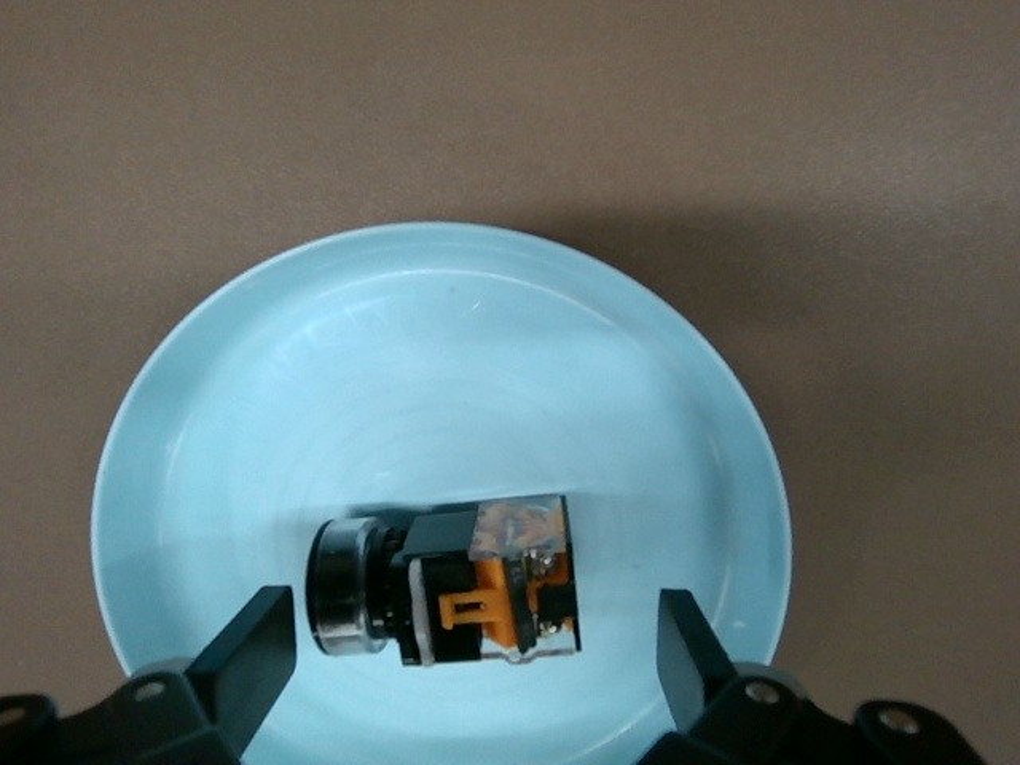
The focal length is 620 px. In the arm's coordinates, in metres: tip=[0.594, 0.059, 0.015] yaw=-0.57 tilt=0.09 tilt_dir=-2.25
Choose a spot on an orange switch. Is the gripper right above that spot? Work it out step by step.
Orange switch: pixel (462, 582)
Going straight down, the gripper lands at: (476, 622)
Error right in the image ≈ -0.001 m
Error up in the image ≈ 0.018 m
Image right, in the arm's axes = (cos(yaw), sin(yaw)) = (cos(-0.57), sin(-0.57)) = (0.842, -0.540)
Image up, in the arm's axes = (-sin(yaw), cos(yaw)) = (0.540, 0.842)
Move = error right · image right + error up · image up = -0.001 · (0.842, -0.540) + 0.018 · (0.540, 0.842) = (0.009, 0.016) m
Goal = tip + move = (0.594, 0.059) + (0.009, 0.016) = (0.603, 0.075) m
Distance to move = √(0.009² + 0.016²) = 0.018 m
Lined up (within 0.02 m)? 0.018 < 0.02, so yes
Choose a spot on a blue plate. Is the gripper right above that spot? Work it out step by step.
Blue plate: pixel (176, 399)
Going straight down, the gripper lands at: (476, 622)
Error right in the image ≈ -0.076 m
Error up in the image ≈ 0.061 m
Image right, in the arm's axes = (cos(yaw), sin(yaw)) = (cos(-0.57), sin(-0.57)) = (0.842, -0.540)
Image up, in the arm's axes = (-sin(yaw), cos(yaw)) = (0.540, 0.842)
Move = error right · image right + error up · image up = -0.076 · (0.842, -0.540) + 0.061 · (0.540, 0.842) = (-0.031, 0.092) m
Goal = tip + move = (0.594, 0.059) + (-0.031, 0.092) = (0.563, 0.151) m
Distance to move = √((-0.031)² + 0.092²) = 0.097 m
Lined up (within 0.02 m)? 0.097 ≥ 0.02, so no
